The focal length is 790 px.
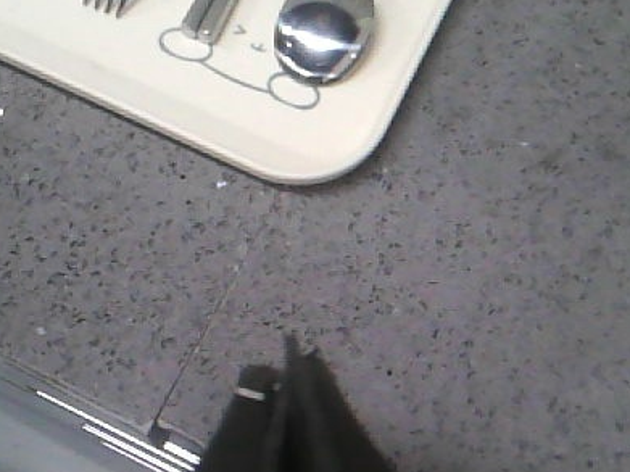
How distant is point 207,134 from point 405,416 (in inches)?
4.76

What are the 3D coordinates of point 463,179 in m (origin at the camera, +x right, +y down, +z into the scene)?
(0.054, -0.021, 0.291)

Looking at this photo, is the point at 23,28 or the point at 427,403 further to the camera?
the point at 23,28

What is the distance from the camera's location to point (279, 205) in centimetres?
28.3

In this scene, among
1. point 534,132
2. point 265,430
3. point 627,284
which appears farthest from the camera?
point 534,132

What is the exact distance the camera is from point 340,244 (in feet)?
0.916

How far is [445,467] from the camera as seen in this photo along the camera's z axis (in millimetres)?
253

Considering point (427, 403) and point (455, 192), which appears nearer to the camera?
point (427, 403)

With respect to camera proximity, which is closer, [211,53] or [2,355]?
[2,355]

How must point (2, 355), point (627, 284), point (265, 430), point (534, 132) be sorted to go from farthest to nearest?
point (534, 132), point (627, 284), point (2, 355), point (265, 430)

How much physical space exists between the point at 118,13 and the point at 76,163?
6.5 centimetres

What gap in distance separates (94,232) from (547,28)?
0.193 m

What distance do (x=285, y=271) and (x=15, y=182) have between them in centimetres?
10.3

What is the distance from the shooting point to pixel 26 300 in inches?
10.41

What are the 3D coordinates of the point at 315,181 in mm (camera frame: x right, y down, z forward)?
(0, -19, 276)

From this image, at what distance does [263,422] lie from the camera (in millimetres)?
94

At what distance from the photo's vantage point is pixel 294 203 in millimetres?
284

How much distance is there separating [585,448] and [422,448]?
5.1 cm

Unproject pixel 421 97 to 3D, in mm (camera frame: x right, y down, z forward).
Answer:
(41, -53, 304)

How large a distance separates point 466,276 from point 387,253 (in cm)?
2.8

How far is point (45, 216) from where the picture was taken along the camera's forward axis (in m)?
0.276

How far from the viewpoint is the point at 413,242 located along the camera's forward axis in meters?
0.281

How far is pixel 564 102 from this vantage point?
30.6 centimetres
